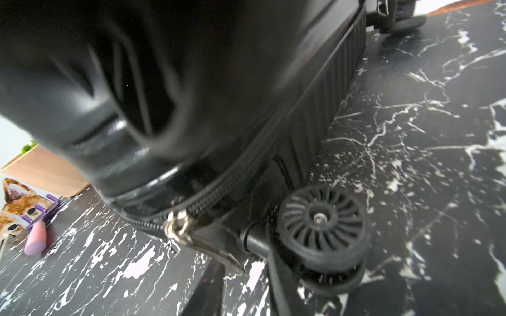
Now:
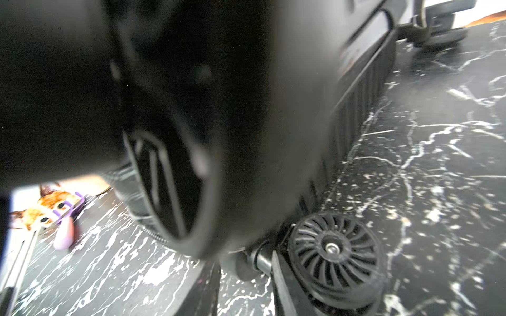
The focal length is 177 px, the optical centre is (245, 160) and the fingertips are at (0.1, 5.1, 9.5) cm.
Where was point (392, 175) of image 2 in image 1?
[359, 153]
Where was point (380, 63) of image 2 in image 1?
[352, 46]
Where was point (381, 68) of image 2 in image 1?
[352, 51]
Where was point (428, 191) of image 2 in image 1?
[390, 164]
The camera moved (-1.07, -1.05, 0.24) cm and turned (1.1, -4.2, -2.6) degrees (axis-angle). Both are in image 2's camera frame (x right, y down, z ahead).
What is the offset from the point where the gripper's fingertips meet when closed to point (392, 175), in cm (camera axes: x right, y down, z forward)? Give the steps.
Match in image 1: (359, 153)
Lens distortion: small
Without the rotation = (359, 153) rotated by (-1.1, 4.2, 2.6) degrees = (378, 162)
Disparity in x = 378 - 392 = -14 px
Pixels from centre = 378 - 245 = 133 px
Depth = (focal length * move right - pixels from centre * move ahead) / disparity = (177 * (-1.07) - 133 * 0.24) / (-14) = (-189.39 - 31.92) / (-14) = -221.31 / (-14) = 15.8 cm
Right of the camera = (x - centre x) * depth / focal length = (392 - 245) * 15.8 / 177 = 13.1 cm
Down from the camera = (y - centre y) * depth / focal length = (175 - 160) * 15.8 / 177 = 1.3 cm
From the fingertips = (right, down, depth) - fingertips = (13.1, 1.3, 15.8) - (0.1, 5.1, 9.5) = (13.0, -3.8, 6.3) cm
Would closing now pinch that exact spot? no
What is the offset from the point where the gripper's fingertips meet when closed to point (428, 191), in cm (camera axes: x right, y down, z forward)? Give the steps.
Match in image 1: (390, 164)
Lens distortion: small, but non-square pixels can throw off triangulation
Depth: about 14.0 cm
Right of the camera: about 14.5 cm
Down from the camera: about 2.3 cm
From the fingertips = (right, down, depth) - fingertips = (14.5, 2.3, 14.0) - (0.1, 5.1, 9.5) = (14.4, -2.8, 4.5) cm
Would closing now pinch that exact spot? no
